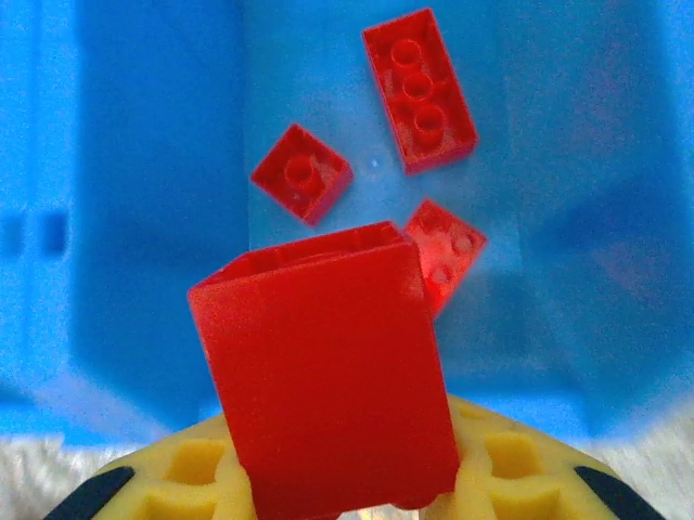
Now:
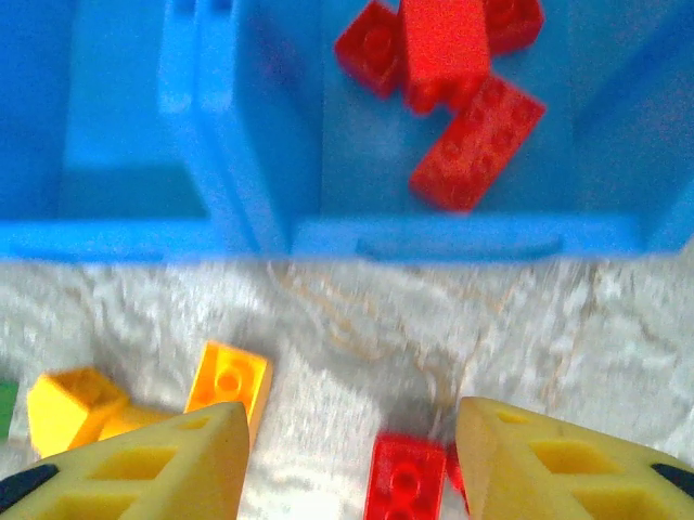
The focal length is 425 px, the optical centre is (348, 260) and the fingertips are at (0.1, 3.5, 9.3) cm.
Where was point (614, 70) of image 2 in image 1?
[557, 210]
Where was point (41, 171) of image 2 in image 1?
out of view
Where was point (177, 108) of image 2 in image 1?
[3, 371]
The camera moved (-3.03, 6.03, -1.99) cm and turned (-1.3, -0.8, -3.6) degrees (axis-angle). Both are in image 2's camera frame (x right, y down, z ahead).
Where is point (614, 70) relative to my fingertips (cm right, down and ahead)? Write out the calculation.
Match in image 1: (557, 210)
Lens distortion: small
Without the rotation = (557, 210) rotated by (1.3, 0.8, 3.6) degrees = (568, 213)
Disparity in y = 213 - 70 = 143 px
Pixels from centre = 213 - 260 = -47 px
Depth = (focal length · move down - pixels from centre · move ahead) / disparity = (425 · 6.03 - (-47) · (-1.99)) / 143 = (2562.75 - 93.53) / 143 = 2469.22 / 143 = 17.3 cm
Right of the camera ≈ 11.0 cm
Down from the camera ≈ -7.8 cm
From the fingertips = (right, down, depth) - fingertips = (11.0, -7.8, 17.3) - (0.1, 3.5, 9.3) = (10.9, -11.3, 8.0) cm
Between the fingers? no
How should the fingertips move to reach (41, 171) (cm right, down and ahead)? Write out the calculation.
Match in image 1: out of view, so can't triangulate
Depth by eye ≈ 22.9 cm
Right of the camera ≈ -16.8 cm
Down from the camera ≈ -4.9 cm
From the fingertips = (right, down, depth) - fingertips = (-16.8, -4.9, 22.9) - (0.1, 3.5, 9.3) = (-16.9, -8.4, 13.6) cm
Between the fingers? no
